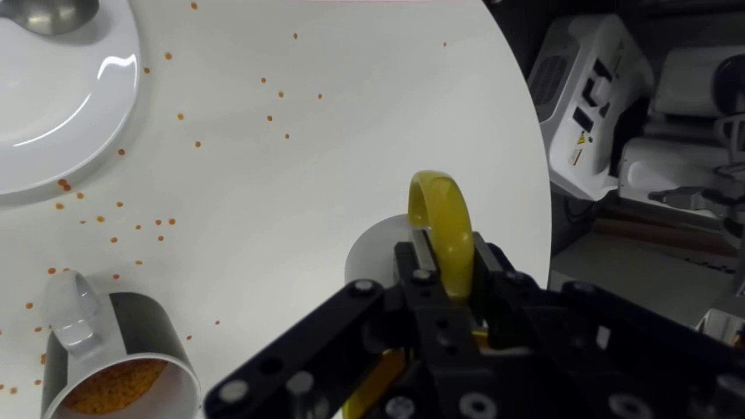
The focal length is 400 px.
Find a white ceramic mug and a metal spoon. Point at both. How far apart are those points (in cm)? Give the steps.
White ceramic mug: pixel (112, 327), depth ≈ 27.3 cm
Metal spoon: pixel (48, 16), depth ≈ 24.5 cm
Offset in the image plane ≈ 20.1 cm
Depth offset = 27.3 - 24.5 = 2.8 cm
Distance = √(offset in the image plane² + depth offset²) = √(20.1² + 2.8²) = 20.3 cm
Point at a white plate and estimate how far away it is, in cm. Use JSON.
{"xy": [71, 71], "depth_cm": 27.0}
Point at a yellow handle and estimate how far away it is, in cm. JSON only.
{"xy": [438, 211], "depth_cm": 15.6}
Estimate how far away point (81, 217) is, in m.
0.30
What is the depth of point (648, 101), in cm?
171.9
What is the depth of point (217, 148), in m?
0.34
